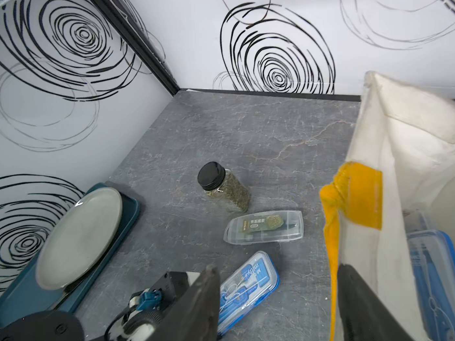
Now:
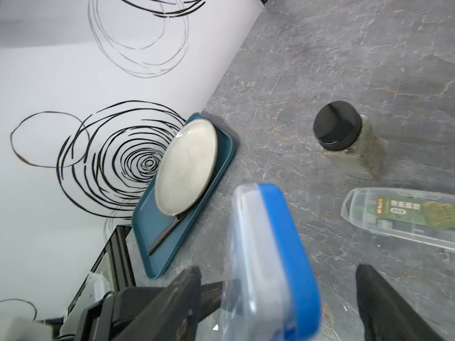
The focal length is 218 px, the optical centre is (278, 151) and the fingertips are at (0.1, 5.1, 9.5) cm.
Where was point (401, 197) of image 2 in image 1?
[256, 217]
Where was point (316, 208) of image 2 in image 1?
[208, 241]
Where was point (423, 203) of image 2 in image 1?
[266, 217]
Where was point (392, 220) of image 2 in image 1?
[251, 232]
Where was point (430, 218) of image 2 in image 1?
[269, 225]
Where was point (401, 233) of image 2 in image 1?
[257, 239]
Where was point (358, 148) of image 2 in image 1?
[225, 188]
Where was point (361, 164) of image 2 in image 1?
[229, 199]
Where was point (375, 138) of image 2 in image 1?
[239, 183]
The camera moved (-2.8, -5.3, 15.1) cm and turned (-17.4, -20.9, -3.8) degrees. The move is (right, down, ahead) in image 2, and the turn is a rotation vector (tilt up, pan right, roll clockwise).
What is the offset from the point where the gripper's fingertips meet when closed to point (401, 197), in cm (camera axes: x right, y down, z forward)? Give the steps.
In image 1: (256, 217)
Lens distortion: small
Without the rotation = (256, 217) rotated by (17.4, 20.9, 3.8) degrees = (335, 150)
Disparity in x = 335 - 401 = -66 px
Pixels from centre = 335 - 278 = 57 px
Depth = (focal length * move right - pixels from centre * move ahead) / disparity = (218 * (-2.8) - 57 * 15.1) / (-66) = (-610.4 - 860.7) / (-66) = -1471.1 / (-66) = 22.3 cm
Right of the camera ~ 12.6 cm
Down from the camera ~ 4.4 cm
From the fingertips = (right, down, depth) - fingertips = (12.6, 4.4, 22.3) - (0.1, 5.1, 9.5) = (12.5, -0.7, 12.8) cm
Between the fingers? no
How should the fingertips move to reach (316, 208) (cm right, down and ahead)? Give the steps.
In image 1: (208, 241)
Lens distortion: small, but non-square pixels can throw off triangulation
Depth ~ 29.1 cm
Right of the camera ~ 5.1 cm
Down from the camera ~ 7.1 cm
From the fingertips = (right, down, depth) - fingertips = (5.1, 7.1, 29.1) - (0.1, 5.1, 9.5) = (5.0, 2.0, 19.6) cm
Between the fingers? no
